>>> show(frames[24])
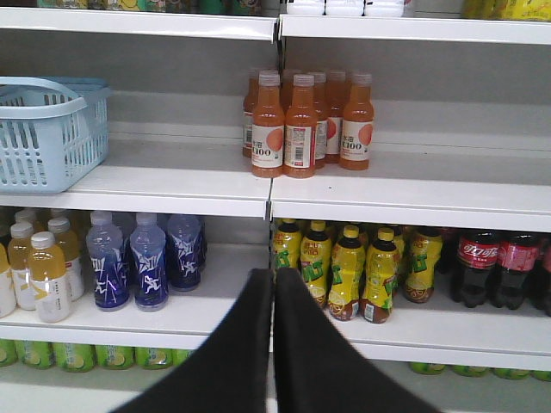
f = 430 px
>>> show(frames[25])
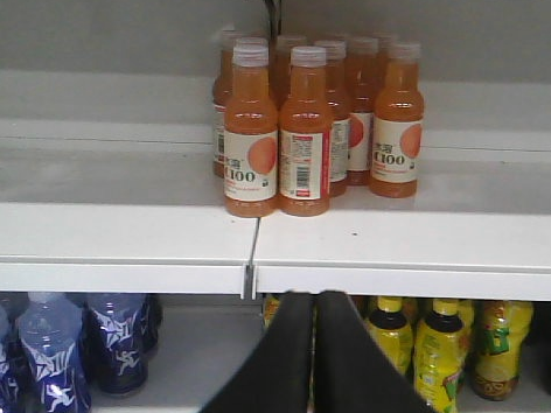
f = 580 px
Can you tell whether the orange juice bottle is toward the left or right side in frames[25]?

right

